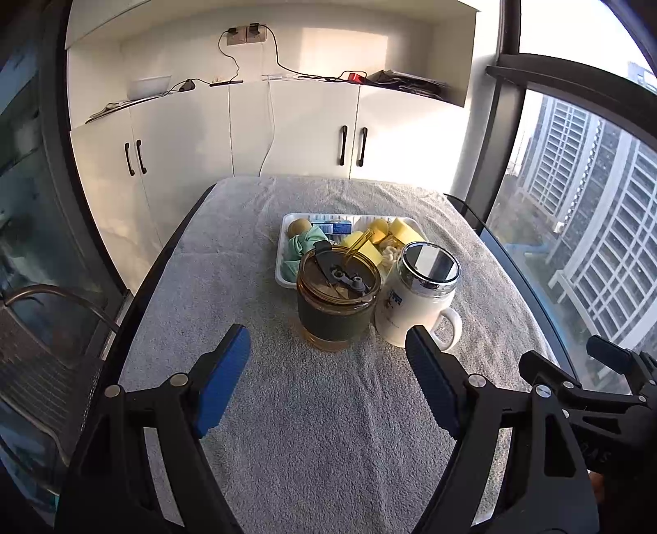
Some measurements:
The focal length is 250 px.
Please report the distance between the lens and point (504, 437).
[A] 4.9 cm
[B] 40.7 cm
[C] 10.0 cm
[D] 20.1 cm
D
From the camera, how far is point (151, 326)?
[A] 59.5 cm
[B] 30.0 cm
[C] 15.1 cm
B
Camera-to-point (497, 224) range?
[A] 169.5 cm
[B] 545.0 cm
[C] 303.9 cm
[D] 94.5 cm
D
please estimate depth for point (115, 274)
[A] 101.3 cm
[B] 57.6 cm
[C] 313.2 cm
[D] 178.1 cm
A
